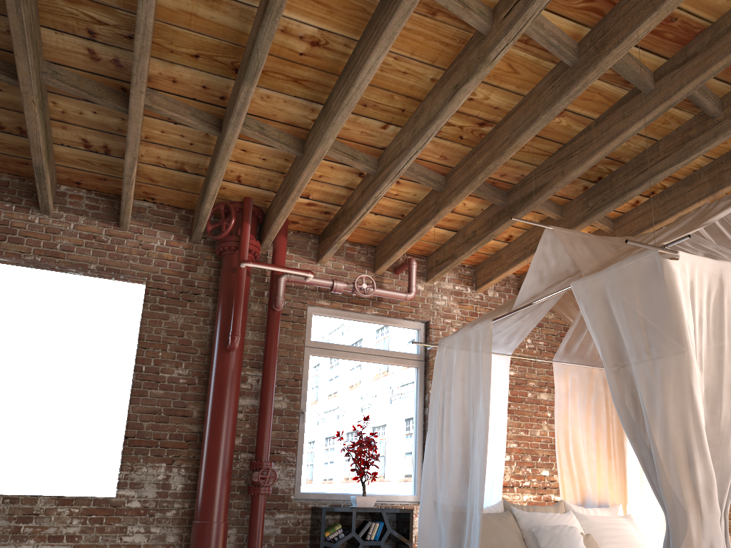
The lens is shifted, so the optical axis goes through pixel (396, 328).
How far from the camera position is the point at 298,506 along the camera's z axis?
545 cm

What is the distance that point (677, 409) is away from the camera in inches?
110

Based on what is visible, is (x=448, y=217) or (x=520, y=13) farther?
(x=448, y=217)

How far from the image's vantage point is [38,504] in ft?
15.3

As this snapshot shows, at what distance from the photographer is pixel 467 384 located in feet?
14.4

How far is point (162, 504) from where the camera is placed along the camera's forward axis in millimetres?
5008

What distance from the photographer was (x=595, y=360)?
17.7 feet

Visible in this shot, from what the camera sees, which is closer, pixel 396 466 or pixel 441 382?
pixel 441 382

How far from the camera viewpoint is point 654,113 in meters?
3.88

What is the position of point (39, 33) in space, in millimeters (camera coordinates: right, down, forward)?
(-2046, -1682, 3594)

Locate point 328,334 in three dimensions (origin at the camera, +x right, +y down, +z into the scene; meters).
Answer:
(-0.66, 0.06, 6.03)

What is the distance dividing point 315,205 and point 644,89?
2.80 m

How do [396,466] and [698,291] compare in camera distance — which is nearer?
[698,291]

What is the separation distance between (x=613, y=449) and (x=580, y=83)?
317cm

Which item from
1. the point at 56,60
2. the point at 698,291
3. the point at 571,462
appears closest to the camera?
the point at 698,291

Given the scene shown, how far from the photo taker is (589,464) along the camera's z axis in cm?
525

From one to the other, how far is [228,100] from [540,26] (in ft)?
6.74

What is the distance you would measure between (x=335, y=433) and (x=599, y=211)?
9.87 ft

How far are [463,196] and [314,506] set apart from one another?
2.92 meters

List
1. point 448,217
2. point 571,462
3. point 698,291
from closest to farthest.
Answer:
point 698,291 → point 571,462 → point 448,217

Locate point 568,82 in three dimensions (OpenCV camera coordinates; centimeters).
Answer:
(101, -145, 371)

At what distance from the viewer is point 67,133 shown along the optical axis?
4547mm

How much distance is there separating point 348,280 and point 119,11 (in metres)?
3.15
